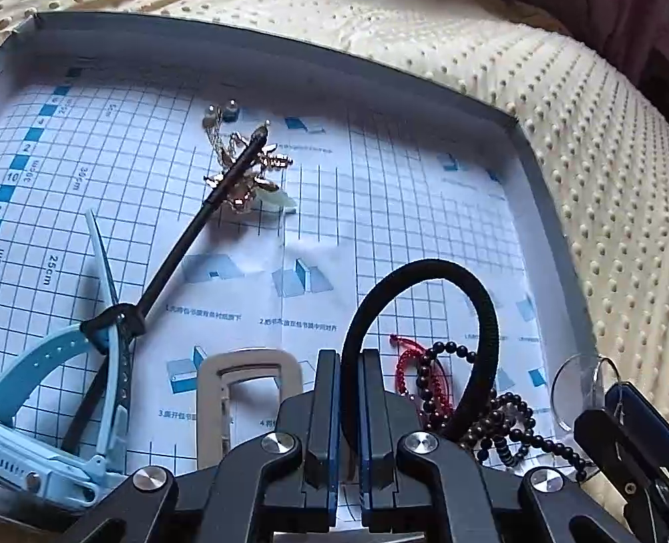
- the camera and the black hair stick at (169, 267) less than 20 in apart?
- Yes
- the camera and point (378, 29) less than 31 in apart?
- Yes
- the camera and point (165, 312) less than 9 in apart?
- Yes
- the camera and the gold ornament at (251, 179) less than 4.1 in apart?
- No
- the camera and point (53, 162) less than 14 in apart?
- Yes
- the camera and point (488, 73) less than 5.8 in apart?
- No
